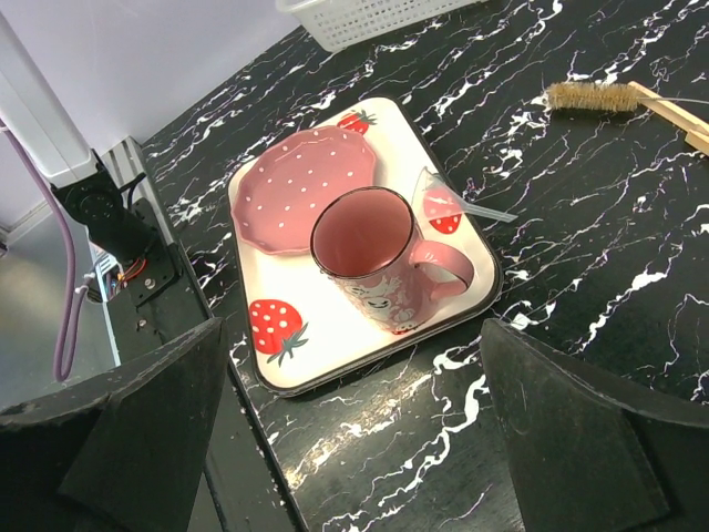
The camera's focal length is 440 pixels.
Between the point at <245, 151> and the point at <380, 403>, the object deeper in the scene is the point at <245, 151>.
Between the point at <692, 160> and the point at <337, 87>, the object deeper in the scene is the point at <337, 87>.
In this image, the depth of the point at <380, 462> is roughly 14.6 inches.
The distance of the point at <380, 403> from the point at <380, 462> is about 2.0 inches.
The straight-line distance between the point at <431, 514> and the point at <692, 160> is 15.6 inches.
